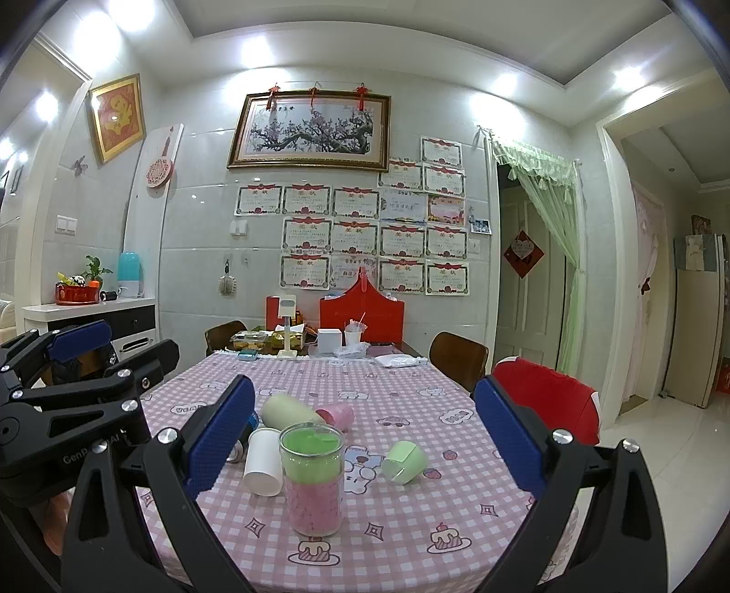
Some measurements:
What's the z-distance of the point at (568,331) from the camera? -> Close to 1.80 m.
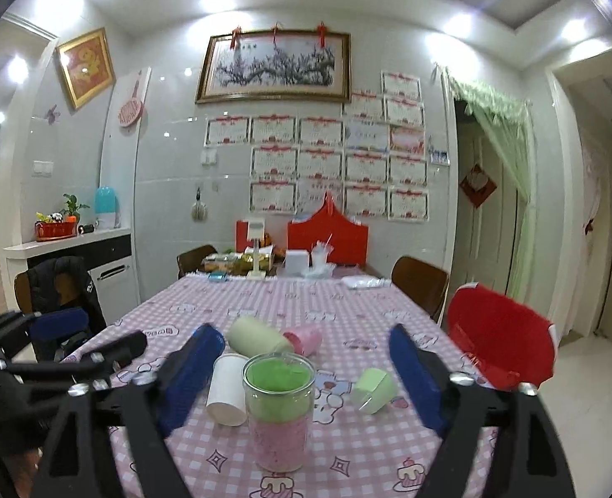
What's the z-distance of the point at (299,169) from the camera? -> Close to 1.47 m.
